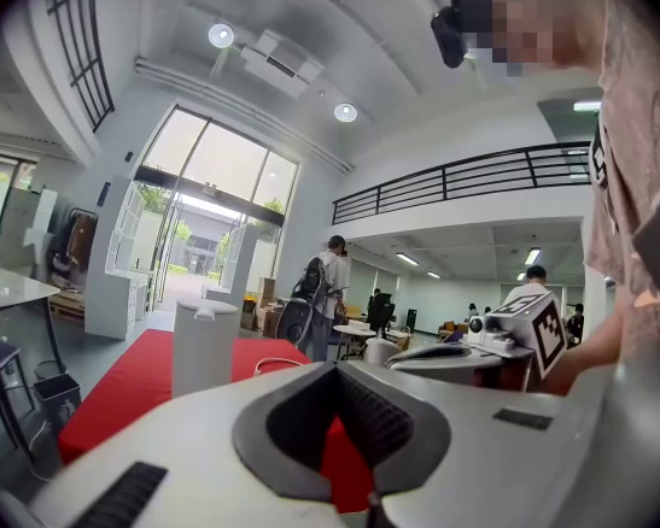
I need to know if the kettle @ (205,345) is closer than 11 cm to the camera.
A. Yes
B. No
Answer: B
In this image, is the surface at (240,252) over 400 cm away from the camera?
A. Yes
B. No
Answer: B
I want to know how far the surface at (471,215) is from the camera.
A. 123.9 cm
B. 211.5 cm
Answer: B
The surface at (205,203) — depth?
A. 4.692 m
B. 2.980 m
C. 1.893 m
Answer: B
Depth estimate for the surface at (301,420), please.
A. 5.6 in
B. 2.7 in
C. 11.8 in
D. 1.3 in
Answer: B
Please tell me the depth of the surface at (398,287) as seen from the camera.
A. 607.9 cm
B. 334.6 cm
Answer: A
